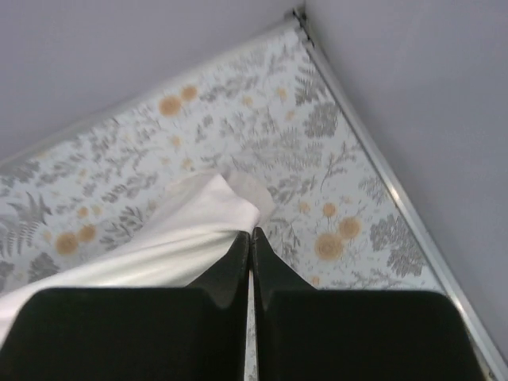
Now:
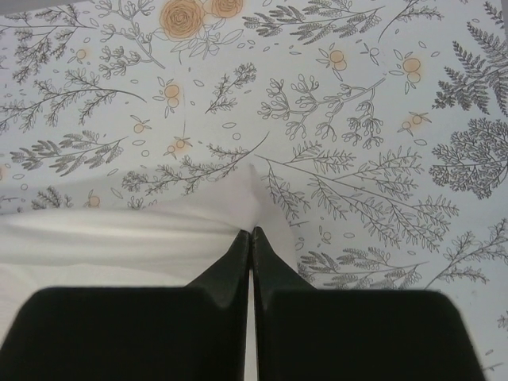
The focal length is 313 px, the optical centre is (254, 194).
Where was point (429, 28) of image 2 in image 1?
[282, 75]
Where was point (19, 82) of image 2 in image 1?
[97, 162]
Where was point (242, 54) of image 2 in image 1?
[203, 113]
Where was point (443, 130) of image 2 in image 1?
[304, 114]
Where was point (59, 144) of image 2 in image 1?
[126, 184]
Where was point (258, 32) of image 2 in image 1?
[207, 101]
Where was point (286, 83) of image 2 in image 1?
[228, 119]
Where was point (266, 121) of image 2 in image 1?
[224, 138]
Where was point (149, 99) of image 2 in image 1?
[165, 148]
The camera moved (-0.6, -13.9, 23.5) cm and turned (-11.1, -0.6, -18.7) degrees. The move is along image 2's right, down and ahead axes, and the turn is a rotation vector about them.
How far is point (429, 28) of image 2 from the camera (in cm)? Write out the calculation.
In image 1: (282, 75)
Lens distortion: small
Without the rotation = (282, 75) rotated by (11.1, 0.6, 18.7) degrees = (339, 18)
Disparity in x = 339 - 429 = -90 px
Pixels from centre = 339 - 254 = 85 px
Depth = (focal length * move right - pixels from centre * move ahead) / disparity = (313 * (-0.6) - 85 * 23.5) / (-90) = (-187.8 - 1997.5) / (-90) = -2185.3 / (-90) = 24.3 cm
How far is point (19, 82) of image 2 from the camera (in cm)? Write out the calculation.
In image 1: (97, 162)
Lens distortion: small
Without the rotation = (97, 162) rotated by (11.1, 0.6, 18.7) degrees = (122, 48)
Disparity in x = 122 - 19 = 103 px
Pixels from centre = 122 - 254 = -132 px
Depth = (focal length * move right - pixels from centre * move ahead) / disparity = (313 * (-0.6) - (-132) * 23.5) / 103 = (-187.8 - (-3102)) / 103 = 2914.2 / 103 = 28.3 cm
